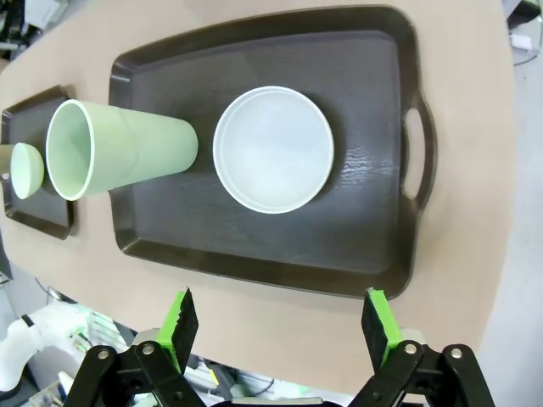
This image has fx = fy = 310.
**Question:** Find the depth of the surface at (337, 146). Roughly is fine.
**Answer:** 30 centimeters

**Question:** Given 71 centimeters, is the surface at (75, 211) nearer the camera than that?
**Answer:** yes

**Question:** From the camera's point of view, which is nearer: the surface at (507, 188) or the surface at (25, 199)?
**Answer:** the surface at (507, 188)

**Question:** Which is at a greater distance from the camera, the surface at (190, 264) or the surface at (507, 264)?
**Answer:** the surface at (507, 264)

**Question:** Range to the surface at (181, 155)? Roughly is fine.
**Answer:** 33 centimeters

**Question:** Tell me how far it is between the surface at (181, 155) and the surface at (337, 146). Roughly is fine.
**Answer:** 17 centimeters

